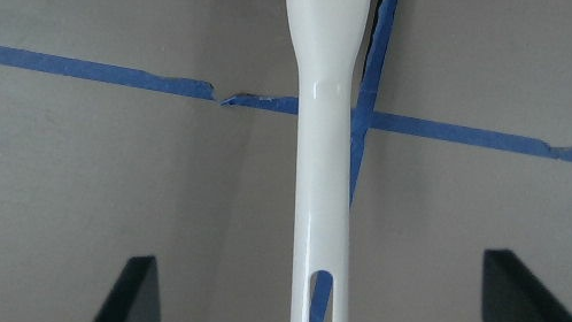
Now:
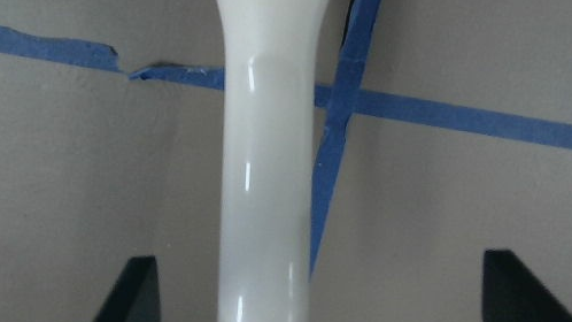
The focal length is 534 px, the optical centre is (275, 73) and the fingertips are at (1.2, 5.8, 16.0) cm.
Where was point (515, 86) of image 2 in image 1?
[477, 109]
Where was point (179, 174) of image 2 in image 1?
[250, 173]
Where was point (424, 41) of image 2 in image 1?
[415, 79]
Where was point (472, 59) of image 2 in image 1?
[447, 90]
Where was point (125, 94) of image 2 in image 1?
[217, 116]
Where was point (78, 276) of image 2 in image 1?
[173, 252]
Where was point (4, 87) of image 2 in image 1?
[136, 113]
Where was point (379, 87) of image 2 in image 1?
[386, 110]
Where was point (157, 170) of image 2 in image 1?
[235, 170]
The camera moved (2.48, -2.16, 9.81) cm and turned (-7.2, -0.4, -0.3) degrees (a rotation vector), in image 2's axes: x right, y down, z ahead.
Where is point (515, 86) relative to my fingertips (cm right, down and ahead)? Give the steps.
Same point in image 1: (477, 109)
Lens distortion: small
Without the rotation = (477, 109) rotated by (7.2, 0.4, 0.3) degrees = (481, 43)
Shift in y = 43 - 86 = -43 px
Pixels from centre = 43 - 73 = -30 px
Depth = (focal length × move down - pixels from centre × move ahead) / shift = (534 × (-2.16) - (-30) × 9.81) / (-43) = (-1153.44 - (-294.3)) / (-43) = -859.14 / (-43) = 20.0 cm
Right of the camera = (x - centre x) × depth / focal length = (515 - 275) × 20.0 / 534 = 9.0 cm
Down from the camera = (y - centre y) × depth / focal length = (86 - 73) × 20.0 / 534 = 0.5 cm
From the fingertips = (right, down, depth) - fingertips = (9.0, 0.5, 20.0) - (1.2, 5.8, 16.0) = (7.8, -5.3, 4.0) cm
Between the fingers? no
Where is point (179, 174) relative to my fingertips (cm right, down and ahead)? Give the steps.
Same point in image 1: (250, 173)
Lens distortion: small
Without the rotation = (250, 173) rotated by (7.2, 0.4, 0.3) degrees = (254, 105)
Shift in x = 254 - 179 = 75 px
Pixels from centre = 254 - 275 = -21 px
Depth = (focal length × move right - pixels from centre × move ahead) / shift = (534 × 2.48 - (-21) × 9.81) / 75 = (1324.32 - (-206.01)) / 75 = 1530.33 / 75 = 20.4 cm
Right of the camera = (x - centre x) × depth / focal length = (179 - 275) × 20.4 / 534 = -3.7 cm
Down from the camera = (y - centre y) × depth / focal length = (174 - 73) × 20.4 / 534 = 3.9 cm
From the fingertips = (right, down, depth) - fingertips = (-3.7, 3.9, 20.4) - (1.2, 5.8, 16.0) = (-4.9, -1.9, 4.4) cm
Between the fingers? no
